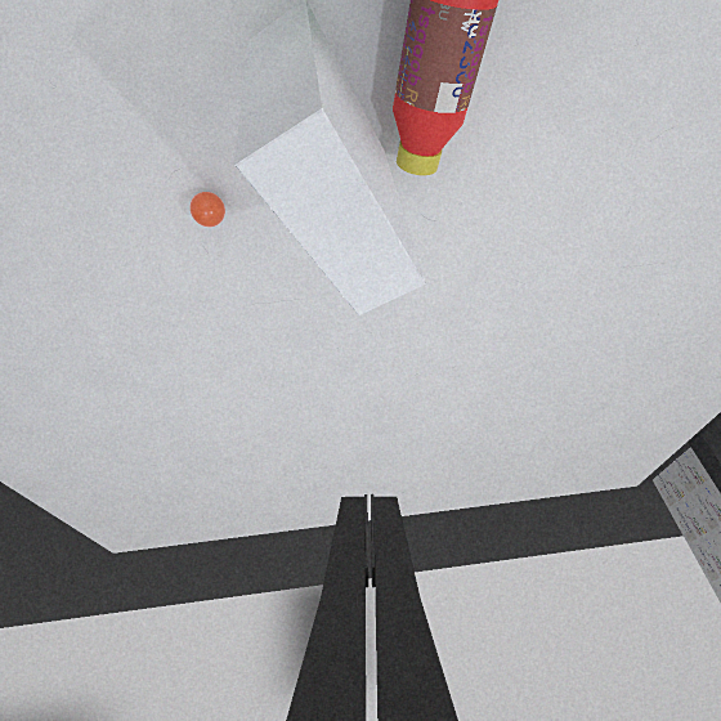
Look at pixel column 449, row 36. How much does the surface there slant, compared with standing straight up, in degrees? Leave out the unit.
78
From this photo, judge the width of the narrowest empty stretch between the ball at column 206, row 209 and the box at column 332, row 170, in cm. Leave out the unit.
8.0
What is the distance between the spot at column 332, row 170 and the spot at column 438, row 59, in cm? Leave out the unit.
12.3
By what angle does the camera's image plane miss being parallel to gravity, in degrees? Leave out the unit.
38
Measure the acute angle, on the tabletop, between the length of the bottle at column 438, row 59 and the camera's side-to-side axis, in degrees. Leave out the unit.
83
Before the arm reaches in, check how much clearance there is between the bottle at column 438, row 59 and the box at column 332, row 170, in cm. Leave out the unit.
0.5
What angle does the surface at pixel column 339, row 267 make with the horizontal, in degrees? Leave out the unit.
0
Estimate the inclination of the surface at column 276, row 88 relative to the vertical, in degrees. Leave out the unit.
0
